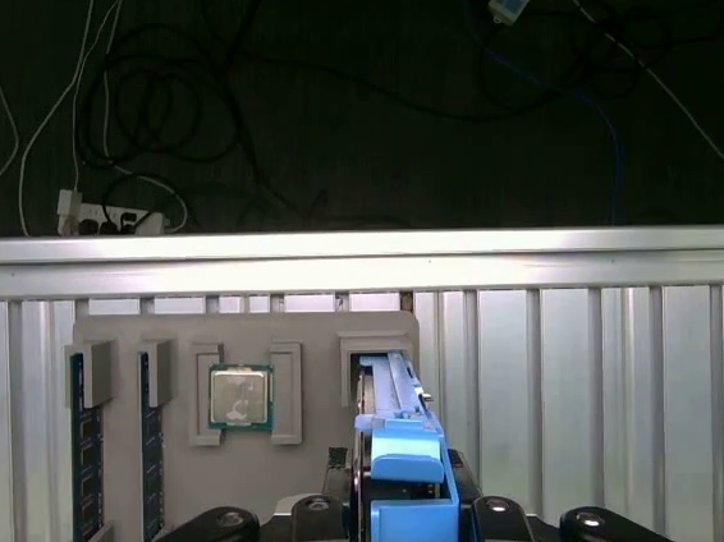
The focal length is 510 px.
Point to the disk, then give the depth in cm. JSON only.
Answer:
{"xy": [394, 390], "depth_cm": 18.9}

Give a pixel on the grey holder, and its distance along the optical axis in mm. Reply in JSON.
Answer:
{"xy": [307, 332], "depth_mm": 306}

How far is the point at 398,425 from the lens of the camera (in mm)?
142

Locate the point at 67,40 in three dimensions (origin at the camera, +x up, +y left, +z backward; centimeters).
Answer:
(52.5, 66.9, -115.1)

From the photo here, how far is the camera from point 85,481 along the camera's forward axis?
0.284 m

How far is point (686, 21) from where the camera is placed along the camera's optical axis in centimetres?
116.7

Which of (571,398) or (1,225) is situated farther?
(1,225)

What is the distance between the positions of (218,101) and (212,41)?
0.448 feet

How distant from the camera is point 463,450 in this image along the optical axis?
12.39 inches

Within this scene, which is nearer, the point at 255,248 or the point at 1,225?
the point at 255,248

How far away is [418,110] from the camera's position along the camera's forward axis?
1155 millimetres

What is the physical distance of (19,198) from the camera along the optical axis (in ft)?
3.768

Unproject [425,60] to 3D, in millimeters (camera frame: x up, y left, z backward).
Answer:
(481, -145, -1154)

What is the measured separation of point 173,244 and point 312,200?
2.792ft

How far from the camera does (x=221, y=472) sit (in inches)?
11.98

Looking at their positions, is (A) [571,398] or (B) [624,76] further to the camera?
(B) [624,76]

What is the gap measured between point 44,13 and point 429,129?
913 millimetres

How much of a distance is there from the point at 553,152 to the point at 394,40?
447 millimetres

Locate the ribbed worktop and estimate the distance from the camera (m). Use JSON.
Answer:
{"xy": [600, 385], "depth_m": 0.317}

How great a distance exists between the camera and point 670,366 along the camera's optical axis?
0.318m
